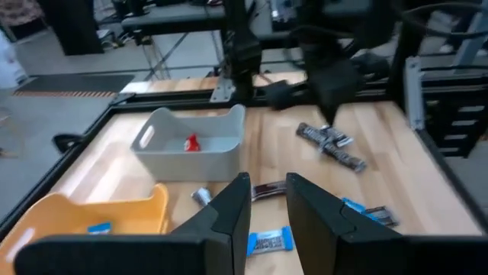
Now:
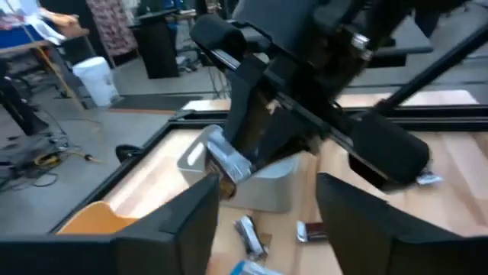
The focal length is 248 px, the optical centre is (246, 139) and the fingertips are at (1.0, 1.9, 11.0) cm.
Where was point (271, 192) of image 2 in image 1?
[222, 164]
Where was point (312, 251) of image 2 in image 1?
[259, 208]
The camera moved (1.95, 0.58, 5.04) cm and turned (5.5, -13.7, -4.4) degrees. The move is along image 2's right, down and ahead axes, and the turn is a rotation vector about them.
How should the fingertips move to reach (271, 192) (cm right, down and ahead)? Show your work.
Same point in image 1: (222, 164)
Lens distortion: small
With the camera's turn undone = (222, 164) rotated by (-5.5, 13.7, 4.4) degrees = (279, 189)
Disparity in x = 279 - 271 = 8 px, too small to triangulate
Estimated depth ≈ 35.6 cm
Right of the camera ≈ 3.7 cm
Down from the camera ≈ 7.5 cm
From the fingertips = (right, down, depth) - fingertips = (3.7, 7.5, 35.6) - (1.0, 1.9, 11.0) = (2.7, 5.6, 24.6) cm
Between the fingers? no
